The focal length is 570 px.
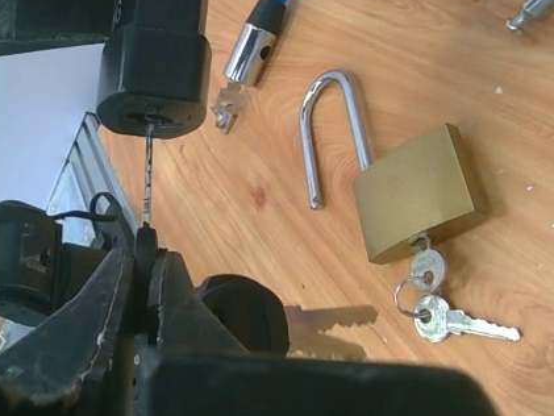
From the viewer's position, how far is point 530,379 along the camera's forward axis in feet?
0.747

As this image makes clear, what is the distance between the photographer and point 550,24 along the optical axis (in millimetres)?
254

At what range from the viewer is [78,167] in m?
0.693

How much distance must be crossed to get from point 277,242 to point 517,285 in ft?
0.484

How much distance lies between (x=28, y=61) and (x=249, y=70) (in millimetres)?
377

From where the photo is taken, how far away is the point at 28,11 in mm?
172

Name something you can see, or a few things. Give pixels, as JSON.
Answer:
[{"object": "key", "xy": [148, 179]}]

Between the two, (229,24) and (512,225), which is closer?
(512,225)

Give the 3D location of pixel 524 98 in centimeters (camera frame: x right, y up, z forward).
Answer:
(9.9, 4.5, 25.5)

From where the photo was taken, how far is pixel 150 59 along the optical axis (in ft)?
0.416

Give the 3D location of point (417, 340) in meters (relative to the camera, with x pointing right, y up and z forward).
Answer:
(0.059, -0.058, 0.266)

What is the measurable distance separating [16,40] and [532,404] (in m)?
0.221

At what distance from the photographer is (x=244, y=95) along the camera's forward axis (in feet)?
1.390

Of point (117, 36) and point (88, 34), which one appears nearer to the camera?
point (117, 36)

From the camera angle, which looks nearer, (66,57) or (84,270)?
(84,270)

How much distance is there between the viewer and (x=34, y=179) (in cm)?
72.2

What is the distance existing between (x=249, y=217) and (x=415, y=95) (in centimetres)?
13.7

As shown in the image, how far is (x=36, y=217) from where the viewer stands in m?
0.420
